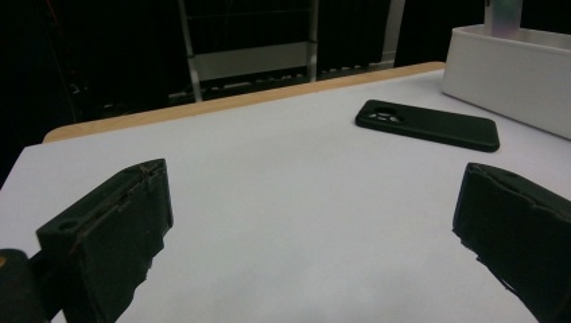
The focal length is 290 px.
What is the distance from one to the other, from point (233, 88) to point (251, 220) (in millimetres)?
2075

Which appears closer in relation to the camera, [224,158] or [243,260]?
[243,260]

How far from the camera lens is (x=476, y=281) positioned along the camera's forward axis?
194 mm

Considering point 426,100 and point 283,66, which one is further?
point 283,66

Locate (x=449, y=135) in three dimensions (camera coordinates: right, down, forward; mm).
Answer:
(191, -32, 339)

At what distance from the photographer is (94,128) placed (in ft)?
1.40

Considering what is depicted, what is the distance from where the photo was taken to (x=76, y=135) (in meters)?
0.41

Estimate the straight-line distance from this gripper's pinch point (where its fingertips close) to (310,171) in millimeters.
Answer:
186

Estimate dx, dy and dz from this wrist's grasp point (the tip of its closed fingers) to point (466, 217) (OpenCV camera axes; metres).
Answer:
(0.048, 0.010, -0.022)

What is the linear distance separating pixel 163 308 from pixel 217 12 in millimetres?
1870

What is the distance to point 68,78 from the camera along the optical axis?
1.19 metres

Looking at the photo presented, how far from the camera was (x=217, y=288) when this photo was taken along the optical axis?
19.2 centimetres

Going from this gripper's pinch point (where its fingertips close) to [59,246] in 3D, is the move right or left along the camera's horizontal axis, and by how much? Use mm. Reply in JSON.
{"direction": "left", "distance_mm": 51}

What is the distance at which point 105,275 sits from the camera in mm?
61

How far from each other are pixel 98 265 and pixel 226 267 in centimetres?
15.6

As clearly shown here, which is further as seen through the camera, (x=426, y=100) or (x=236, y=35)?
(x=236, y=35)

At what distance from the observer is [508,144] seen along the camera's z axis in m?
0.34

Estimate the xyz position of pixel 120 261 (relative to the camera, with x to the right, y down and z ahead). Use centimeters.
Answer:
(-3.7, 2.3, 6.6)

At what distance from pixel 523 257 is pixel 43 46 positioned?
4.705 ft

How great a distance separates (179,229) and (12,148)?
1252mm

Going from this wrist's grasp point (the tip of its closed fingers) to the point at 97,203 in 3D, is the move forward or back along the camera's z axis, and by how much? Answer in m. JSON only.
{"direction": "back", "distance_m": 0.050}

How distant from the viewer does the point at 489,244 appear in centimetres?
8.4

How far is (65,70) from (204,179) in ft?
4.17

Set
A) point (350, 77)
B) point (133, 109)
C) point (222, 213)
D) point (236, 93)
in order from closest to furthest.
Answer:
point (222, 213) < point (350, 77) < point (133, 109) < point (236, 93)

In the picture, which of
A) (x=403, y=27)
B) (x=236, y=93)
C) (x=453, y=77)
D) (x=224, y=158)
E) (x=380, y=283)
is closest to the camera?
(x=380, y=283)

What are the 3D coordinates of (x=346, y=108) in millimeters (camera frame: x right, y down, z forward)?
(89, -79, 428)

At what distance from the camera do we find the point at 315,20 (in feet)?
5.73
